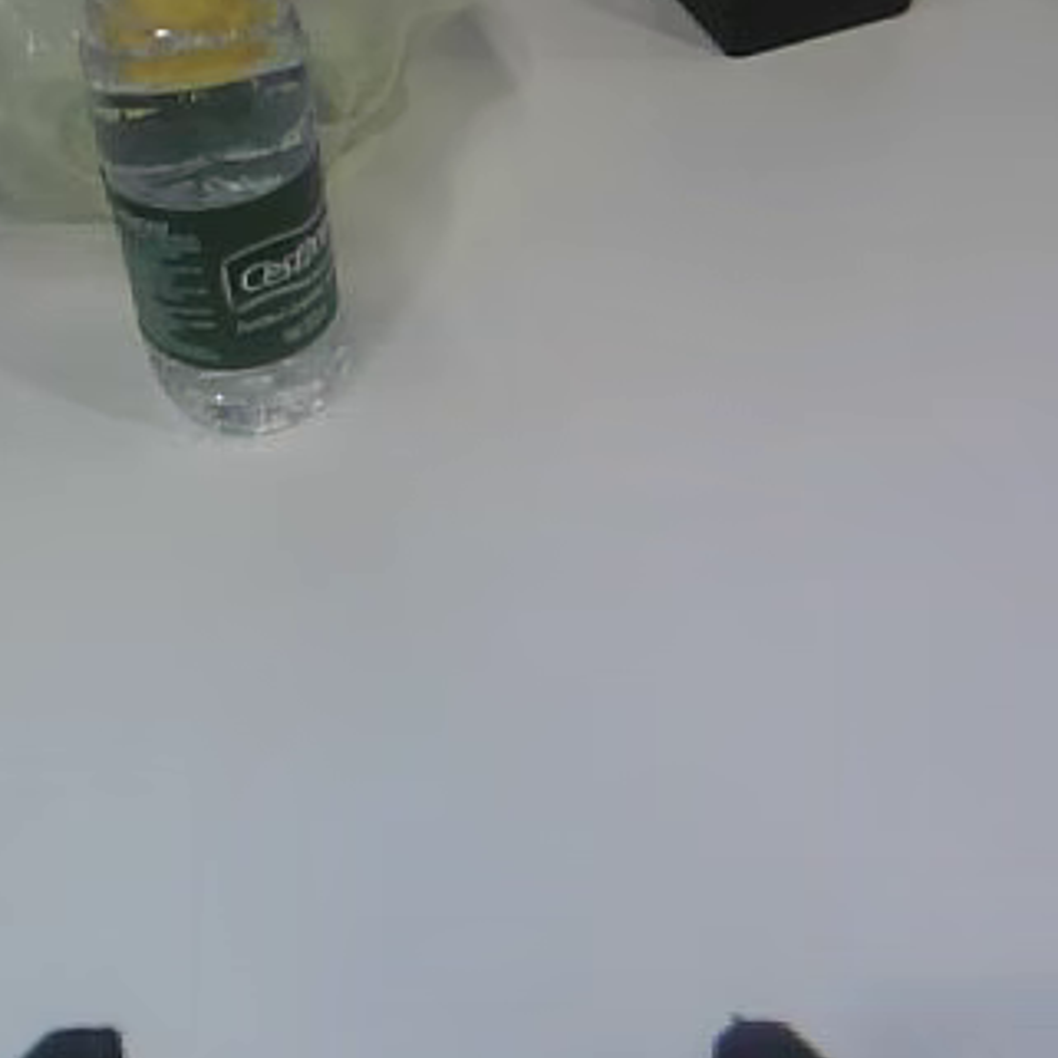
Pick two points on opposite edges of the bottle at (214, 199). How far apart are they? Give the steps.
Actual size ≈ 5.5 cm
Edge pixels: (117, 213), (319, 186)
Size in the image = √((319 − 117)² + (213 − 186)²) = 204 px
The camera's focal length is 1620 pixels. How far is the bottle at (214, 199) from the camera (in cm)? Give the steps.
Distance = focal length × actual size ÷ size in the image = 1620 × 5.5 ÷ 204 = 43.7 cm
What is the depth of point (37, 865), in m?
0.397
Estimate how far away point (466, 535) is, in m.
0.455
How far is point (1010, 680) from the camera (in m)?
0.407
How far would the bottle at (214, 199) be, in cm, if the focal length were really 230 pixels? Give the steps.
Distance = focal length × actual size ÷ size in the image = 230 × 5.5 ÷ 204 = 6.2 cm
